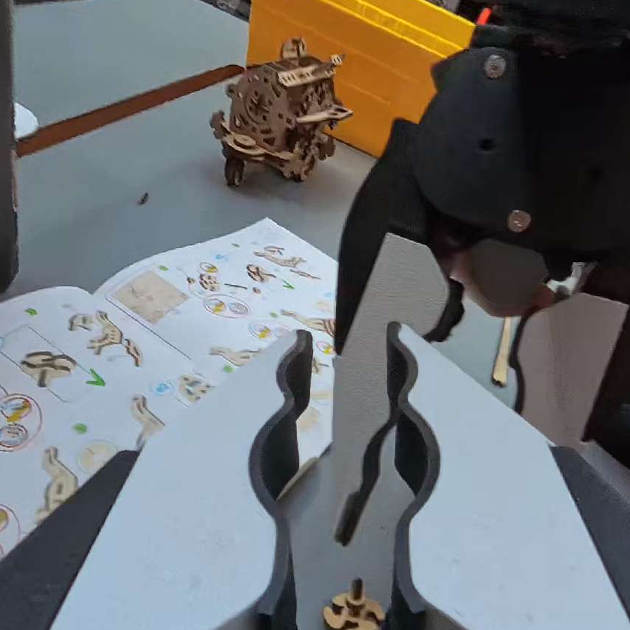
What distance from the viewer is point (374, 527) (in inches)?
9.58

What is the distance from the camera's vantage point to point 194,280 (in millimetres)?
328

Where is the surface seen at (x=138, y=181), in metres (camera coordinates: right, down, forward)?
(-0.112, -0.081, 0.408)

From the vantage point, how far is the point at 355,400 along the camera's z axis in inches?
7.20

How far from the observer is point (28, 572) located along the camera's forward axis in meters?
0.074

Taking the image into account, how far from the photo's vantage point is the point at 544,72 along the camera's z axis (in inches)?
6.41

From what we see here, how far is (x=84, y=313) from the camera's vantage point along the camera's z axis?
27.4 centimetres

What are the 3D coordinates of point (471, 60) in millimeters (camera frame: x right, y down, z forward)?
(44, -67, 170)

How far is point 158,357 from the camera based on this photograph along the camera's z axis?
0.875 ft

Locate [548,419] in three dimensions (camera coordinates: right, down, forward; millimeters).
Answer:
(68, 31, 165)

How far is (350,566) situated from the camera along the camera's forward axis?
22.5 centimetres

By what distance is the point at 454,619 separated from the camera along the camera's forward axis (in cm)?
6.4
